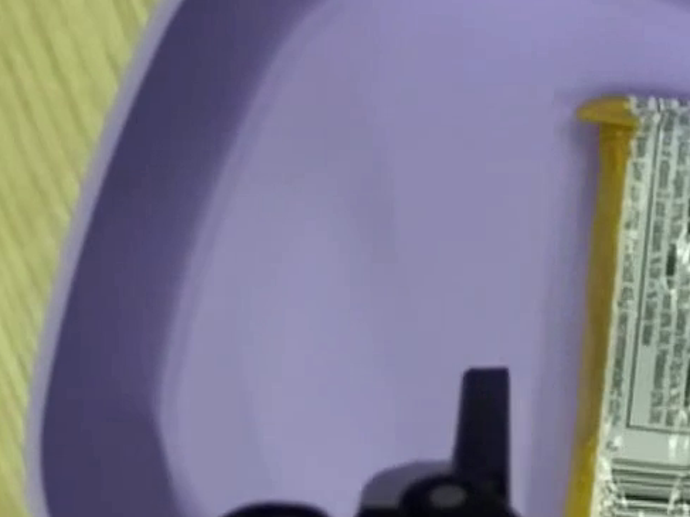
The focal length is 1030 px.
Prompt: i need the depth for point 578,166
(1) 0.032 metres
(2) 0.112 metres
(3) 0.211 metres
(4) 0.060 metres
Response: (3)

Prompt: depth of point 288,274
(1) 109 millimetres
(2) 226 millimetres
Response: (2)

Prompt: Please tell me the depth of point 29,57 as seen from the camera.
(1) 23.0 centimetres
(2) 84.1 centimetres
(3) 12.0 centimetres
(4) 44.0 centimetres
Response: (1)

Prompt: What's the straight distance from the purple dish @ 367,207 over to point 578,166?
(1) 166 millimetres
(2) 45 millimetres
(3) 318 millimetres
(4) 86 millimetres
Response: (2)

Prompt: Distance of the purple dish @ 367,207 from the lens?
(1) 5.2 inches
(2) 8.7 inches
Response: (2)

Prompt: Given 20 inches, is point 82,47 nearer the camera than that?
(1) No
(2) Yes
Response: (2)

